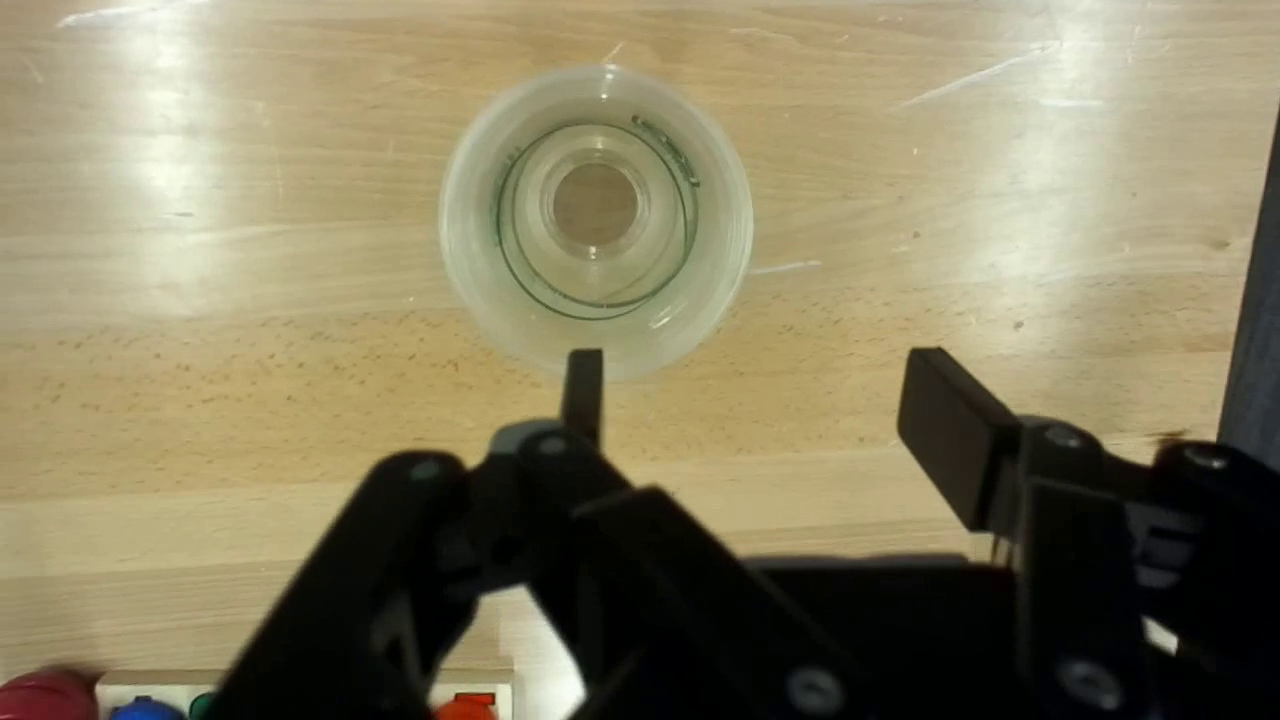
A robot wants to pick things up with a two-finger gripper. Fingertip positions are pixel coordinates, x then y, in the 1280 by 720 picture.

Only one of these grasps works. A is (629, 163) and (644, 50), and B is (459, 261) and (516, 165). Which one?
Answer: A

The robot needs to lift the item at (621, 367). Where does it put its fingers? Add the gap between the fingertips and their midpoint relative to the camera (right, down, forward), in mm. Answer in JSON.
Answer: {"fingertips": [[425, 248], [549, 235]], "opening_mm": 47, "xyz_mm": [-58, -46, 275]}

